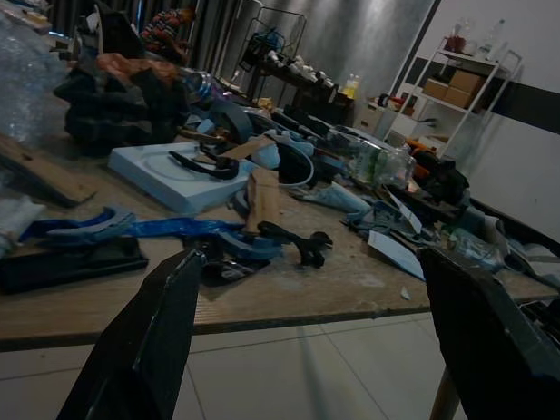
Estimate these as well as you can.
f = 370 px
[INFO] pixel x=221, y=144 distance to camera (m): 0.537
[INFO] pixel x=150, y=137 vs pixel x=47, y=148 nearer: pixel x=47, y=148
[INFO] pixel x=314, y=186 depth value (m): 0.555
